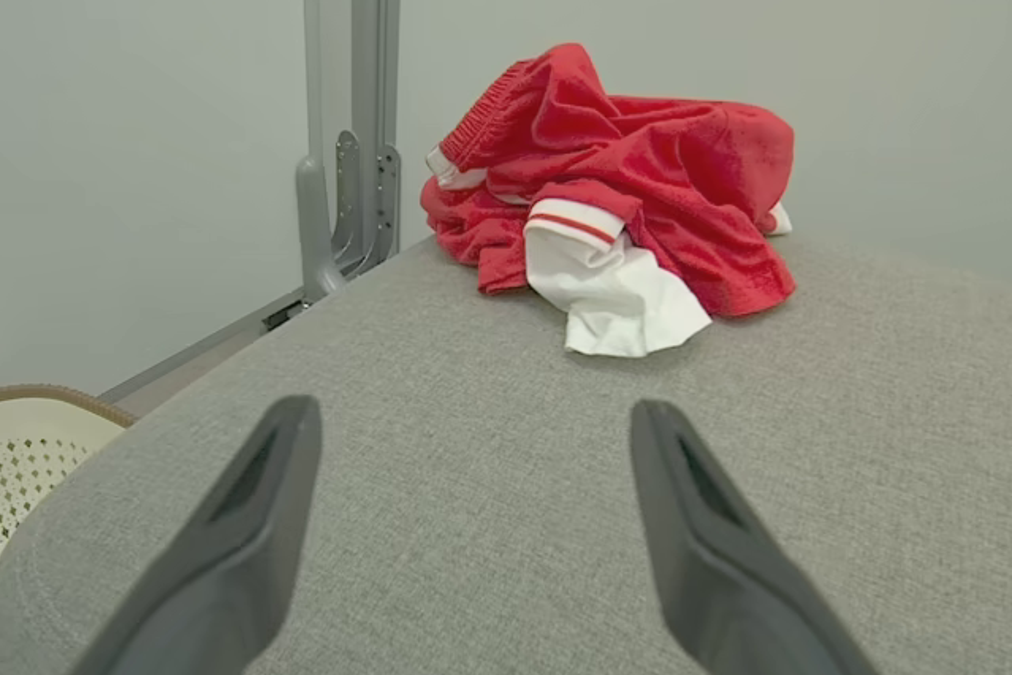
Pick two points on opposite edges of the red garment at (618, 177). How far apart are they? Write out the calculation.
Actual size ≈ 18.8 cm
Edges: (449, 161), (783, 193)
Apparent size = sqrt((783 - 449)^2 + (193 - 161)^2) = 336 px
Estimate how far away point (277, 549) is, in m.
0.083
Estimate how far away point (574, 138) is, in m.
0.396
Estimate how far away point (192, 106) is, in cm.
75.9
